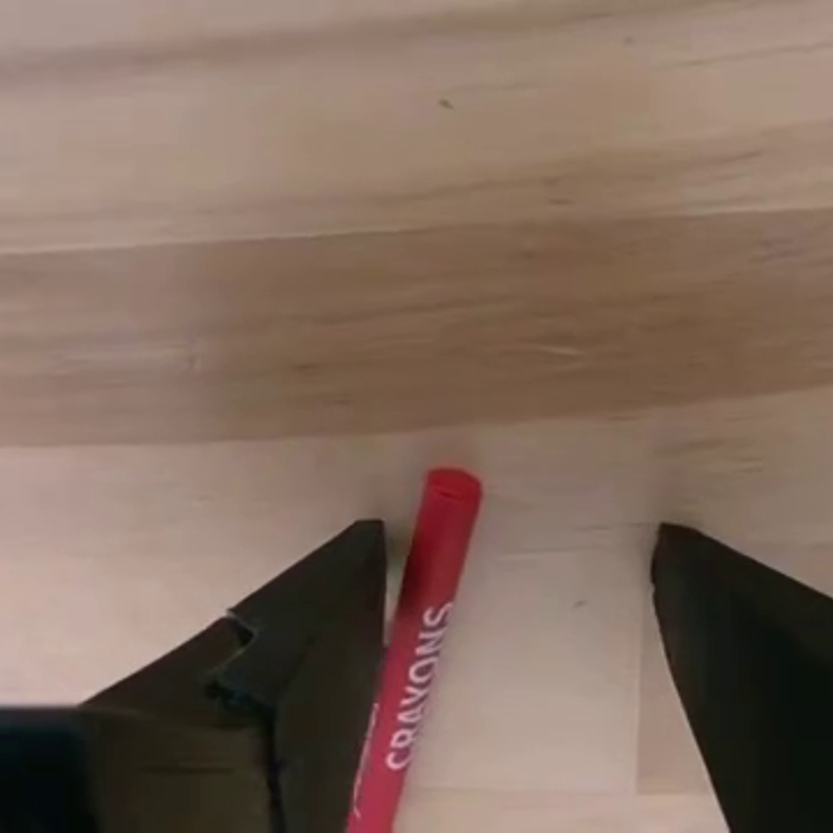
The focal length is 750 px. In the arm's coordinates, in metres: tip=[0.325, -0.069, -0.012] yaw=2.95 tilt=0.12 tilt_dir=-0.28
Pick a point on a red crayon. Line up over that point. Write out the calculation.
Red crayon: pixel (415, 660)
Spot straight below the gripper: (530, 549)
Gap right in the picture ≈ -0.016 m
Gap up in the picture ≈ -0.015 m
Picture right, in the arm's axes = (cos(yaw), sin(yaw)) = (cos(2.95), sin(2.95)) = (-0.982, 0.190)
Picture up, in the arm's axes = (-sin(yaw), cos(yaw)) = (-0.190, -0.982)
Move = gap right · picture right + gap up · picture up = -0.016 · (-0.982, 0.190) + (-0.015) · (-0.190, -0.982) = (0.019, 0.012) m
Goal = tip + move = (0.325, -0.069) + (0.019, 0.012) = (0.344, -0.057) m
Length of the move = √(0.019² + 0.012²) = 0.022 m
Lined up before the move (within 0.02 m)? 0.022 ≥ 0.02, so no
